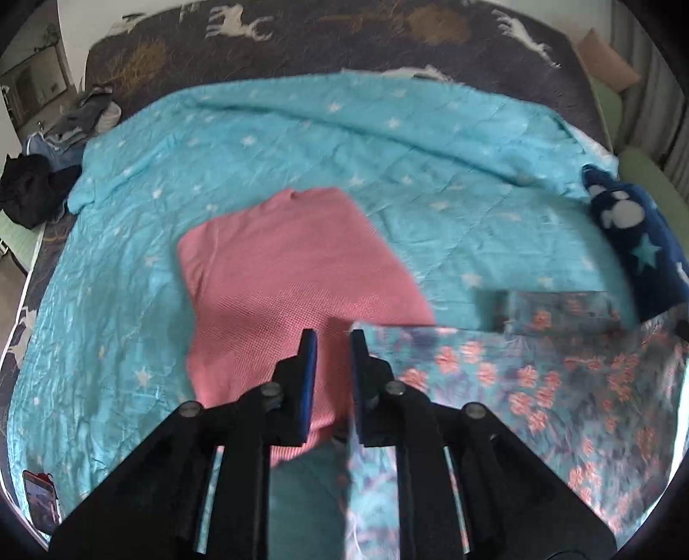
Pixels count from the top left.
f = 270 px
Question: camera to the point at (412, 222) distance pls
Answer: Roughly 10.6 inches

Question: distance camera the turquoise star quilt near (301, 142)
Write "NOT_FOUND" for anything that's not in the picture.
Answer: Roughly 17.4 inches

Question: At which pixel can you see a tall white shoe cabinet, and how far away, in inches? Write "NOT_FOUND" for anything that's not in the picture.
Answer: NOT_FOUND

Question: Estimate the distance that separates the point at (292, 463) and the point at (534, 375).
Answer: Roughly 7.7 inches

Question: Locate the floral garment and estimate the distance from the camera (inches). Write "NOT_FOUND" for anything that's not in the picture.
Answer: (538, 387), 6.0 inches

